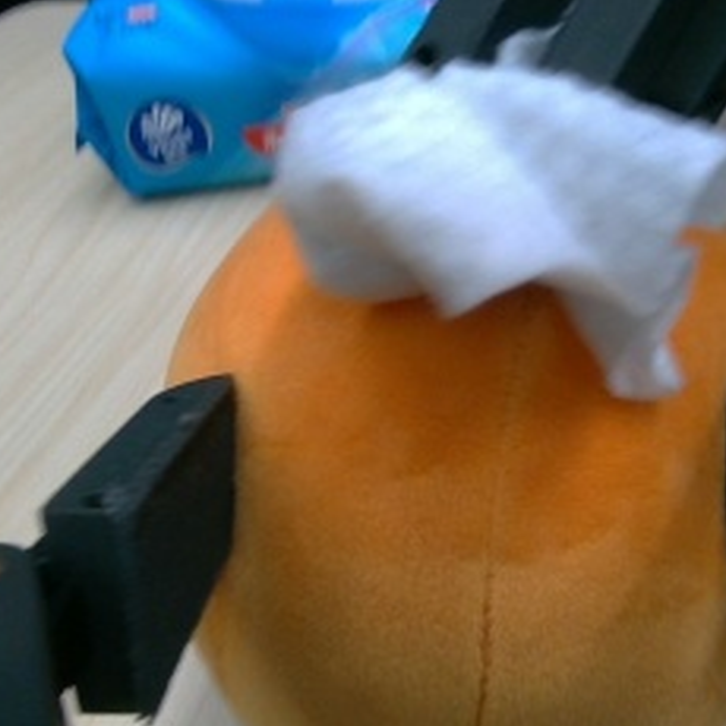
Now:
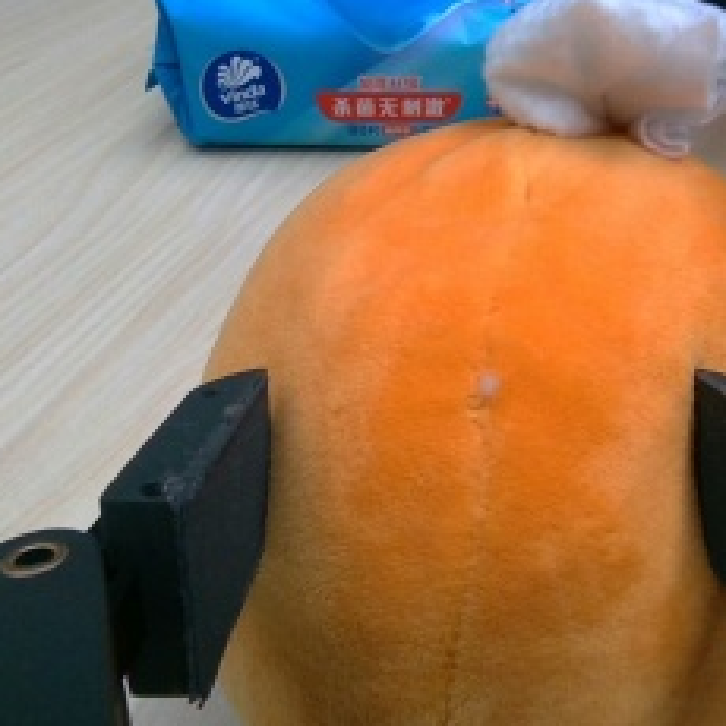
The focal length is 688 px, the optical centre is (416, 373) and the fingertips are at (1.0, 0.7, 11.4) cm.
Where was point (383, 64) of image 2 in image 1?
[305, 91]
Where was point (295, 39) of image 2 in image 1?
[211, 81]
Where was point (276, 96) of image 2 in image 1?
[203, 137]
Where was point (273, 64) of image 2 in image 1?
[193, 108]
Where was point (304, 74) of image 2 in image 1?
[227, 111]
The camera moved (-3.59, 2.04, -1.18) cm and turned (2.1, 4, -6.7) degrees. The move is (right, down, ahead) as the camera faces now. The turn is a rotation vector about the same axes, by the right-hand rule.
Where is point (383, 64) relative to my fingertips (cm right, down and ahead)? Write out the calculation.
In image 1: (305, 91)
Lens distortion: small
With the camera's turn undone = (305, 91) rotated by (-2.1, -4, 6.7) degrees = (290, 103)
Parallax in x = 290 − 383 = -93 px
Pixels from centre = 290 − 416 = -126 px
Depth = (focal length × move right − pixels from centre × move ahead) / parallax = (688 × (-3.59) − (-126) × (-1.18)) / (-93) = (-2469.92 − 148.68) / (-93) = -2618.6 / (-93) = 28.2 cm
Right of the camera = (x − centre x) × depth / focal length = (383 − 416) × 28.2 / 688 = -1.4 cm
Down from the camera = (y − centre y) × depth / focal length = (64 − 373) × 28.2 / 688 = -12.7 cm
From the fingertips = (right, down, depth) − fingertips = (-1.4, -12.7, 28.2) − (1.0, 0.7, 11.4) = (-2.4, -13.4, 16.8) cm
Between the fingers? no
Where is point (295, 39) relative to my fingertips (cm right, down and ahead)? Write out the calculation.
In image 1: (211, 81)
Lens distortion: small
With the camera's turn undone = (211, 81) rotated by (-2.1, -4, 6.7) degrees = (196, 80)
Parallax in x = 196 − 295 = -99 px
Pixels from centre = 196 − 416 = -220 px
Depth = (focal length × move right − pixels from centre × move ahead) / parallax = (688 × (-3.59) − (-220) × (-1.18)) / (-99) = (-2469.92 − 259.6) / (-99) = -2729.52 / (-99) = 27.6 cm
Right of the camera = (x − centre x) × depth / focal length = (295 − 416) × 27.6 / 688 = -4.9 cm
Down from the camera = (y − centre y) × depth / focal length = (39 − 373) × 27.6 / 688 = -13.4 cm
From the fingertips = (right, down, depth) − fingertips = (-4.9, -13.4, 27.6) − (1.0, 0.7, 11.4) = (-5.9, -14.1, 16.2) cm
Between the fingers? no
